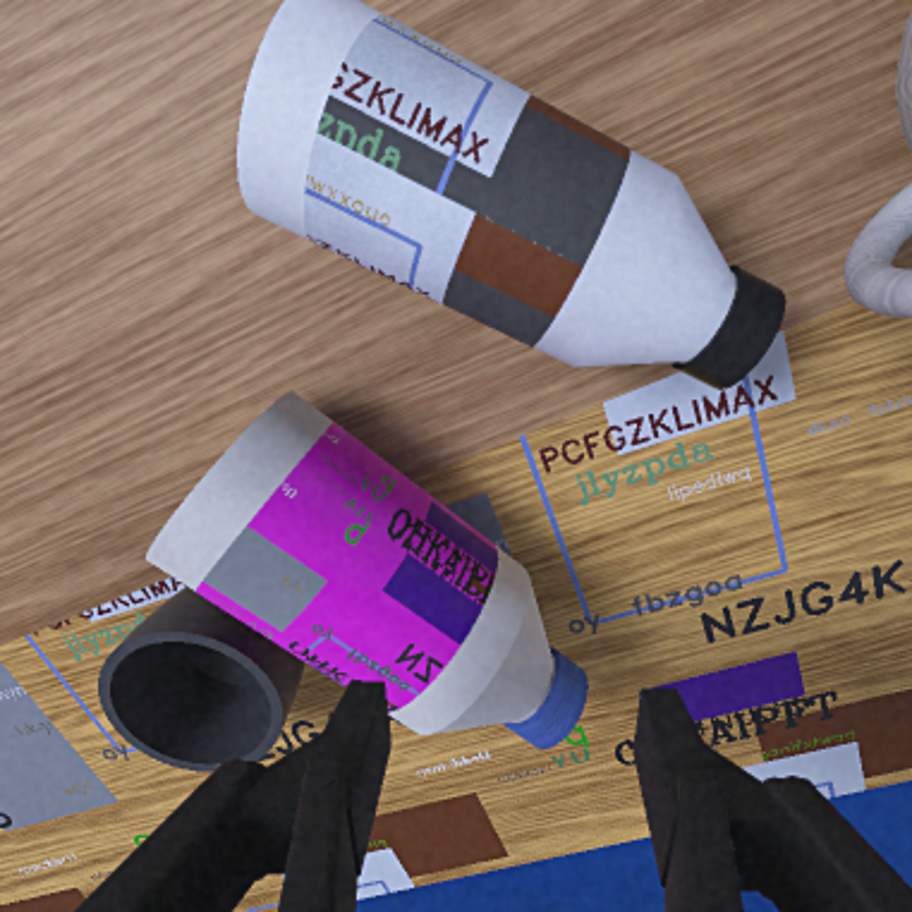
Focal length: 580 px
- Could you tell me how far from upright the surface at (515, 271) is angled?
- 69°
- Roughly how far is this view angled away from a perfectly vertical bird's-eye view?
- 23°
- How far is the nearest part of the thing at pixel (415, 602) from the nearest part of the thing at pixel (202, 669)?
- 1.6 centimetres
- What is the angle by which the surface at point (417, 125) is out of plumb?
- 73°
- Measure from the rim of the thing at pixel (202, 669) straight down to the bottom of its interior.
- 3.4 centimetres
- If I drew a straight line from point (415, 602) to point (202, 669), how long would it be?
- 13.2 centimetres
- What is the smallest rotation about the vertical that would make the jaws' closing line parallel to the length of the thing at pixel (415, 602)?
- 41°
